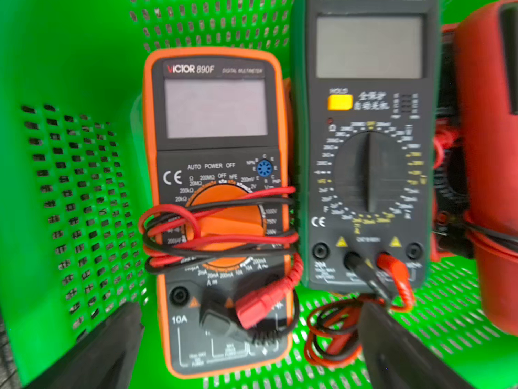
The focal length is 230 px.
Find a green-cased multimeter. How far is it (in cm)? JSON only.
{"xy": [365, 33], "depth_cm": 13.0}
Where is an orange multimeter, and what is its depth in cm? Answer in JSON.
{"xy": [214, 113], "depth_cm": 12.5}
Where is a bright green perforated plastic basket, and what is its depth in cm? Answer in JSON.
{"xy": [49, 44], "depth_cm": 11.2}
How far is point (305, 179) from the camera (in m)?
0.131
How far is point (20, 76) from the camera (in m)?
0.107
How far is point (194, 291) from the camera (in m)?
0.121
